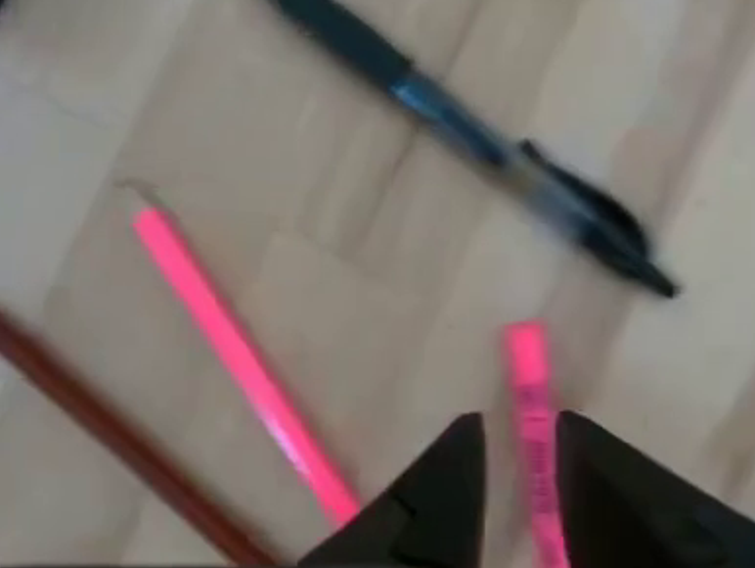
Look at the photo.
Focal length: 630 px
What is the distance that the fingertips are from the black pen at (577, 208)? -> Looks like 71 mm.
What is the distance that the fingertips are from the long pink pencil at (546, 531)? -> Looks like 62 mm.
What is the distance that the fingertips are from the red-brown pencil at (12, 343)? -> Looks like 132 mm.
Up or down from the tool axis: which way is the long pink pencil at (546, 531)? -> You'd move down.
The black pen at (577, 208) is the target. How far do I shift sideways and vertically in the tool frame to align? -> It's 19 mm right and 28 mm up in the gripper's frame.
